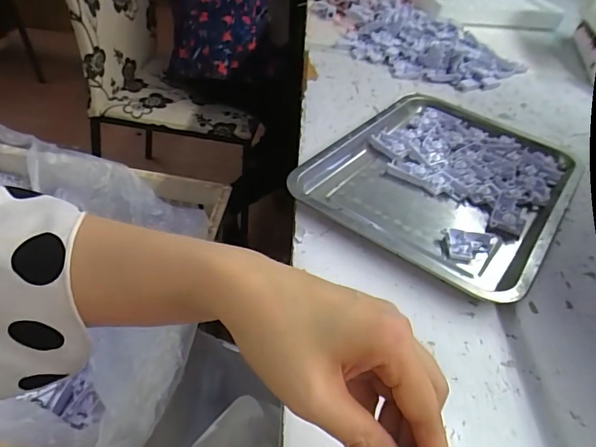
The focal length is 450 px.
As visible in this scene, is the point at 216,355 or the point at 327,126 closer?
the point at 327,126

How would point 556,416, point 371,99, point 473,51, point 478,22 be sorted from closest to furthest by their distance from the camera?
point 556,416, point 371,99, point 473,51, point 478,22

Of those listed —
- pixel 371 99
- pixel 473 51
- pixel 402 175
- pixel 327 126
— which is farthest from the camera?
pixel 473 51

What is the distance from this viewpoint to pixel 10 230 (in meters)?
0.264

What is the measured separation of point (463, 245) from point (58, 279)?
363 millimetres

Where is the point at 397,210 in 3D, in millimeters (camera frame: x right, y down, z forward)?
(110, -15, 501)

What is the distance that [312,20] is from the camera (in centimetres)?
95.9

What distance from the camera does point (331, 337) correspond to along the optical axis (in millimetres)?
200

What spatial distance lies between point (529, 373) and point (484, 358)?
0.116ft

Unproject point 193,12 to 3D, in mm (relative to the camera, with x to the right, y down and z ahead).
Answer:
(-276, -560, 1192)

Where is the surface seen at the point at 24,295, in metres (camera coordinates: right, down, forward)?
(-0.158, 0.042, 0.260)

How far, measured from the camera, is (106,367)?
2.153ft

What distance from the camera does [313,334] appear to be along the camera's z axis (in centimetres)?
20.1

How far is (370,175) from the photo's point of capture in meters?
0.544

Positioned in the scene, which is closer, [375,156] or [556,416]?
[556,416]

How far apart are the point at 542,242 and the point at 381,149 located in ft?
0.736

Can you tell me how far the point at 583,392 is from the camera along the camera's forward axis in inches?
14.01

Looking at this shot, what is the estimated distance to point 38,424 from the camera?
55.7 centimetres

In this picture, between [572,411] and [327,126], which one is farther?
[327,126]

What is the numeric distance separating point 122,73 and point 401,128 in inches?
36.63

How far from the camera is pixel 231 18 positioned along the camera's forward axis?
1159mm

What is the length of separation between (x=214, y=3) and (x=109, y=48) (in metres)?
0.302

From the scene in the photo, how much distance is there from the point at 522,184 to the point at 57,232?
0.511 meters
